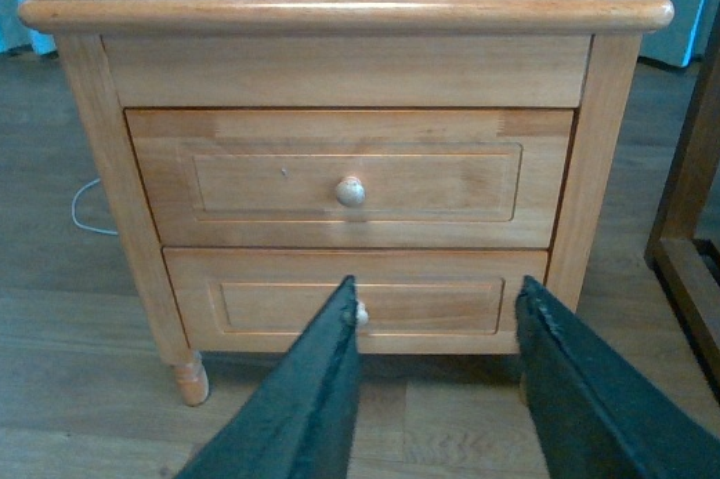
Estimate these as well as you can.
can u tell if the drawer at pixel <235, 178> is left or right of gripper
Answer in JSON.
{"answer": "left"}
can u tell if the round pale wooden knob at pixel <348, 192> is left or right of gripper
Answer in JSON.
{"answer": "left"}
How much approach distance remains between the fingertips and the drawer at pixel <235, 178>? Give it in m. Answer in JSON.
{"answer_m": 0.333}
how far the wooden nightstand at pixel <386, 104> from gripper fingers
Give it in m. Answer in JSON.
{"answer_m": 0.346}
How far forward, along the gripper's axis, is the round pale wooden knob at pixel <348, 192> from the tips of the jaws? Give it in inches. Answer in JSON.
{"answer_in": 12.4}
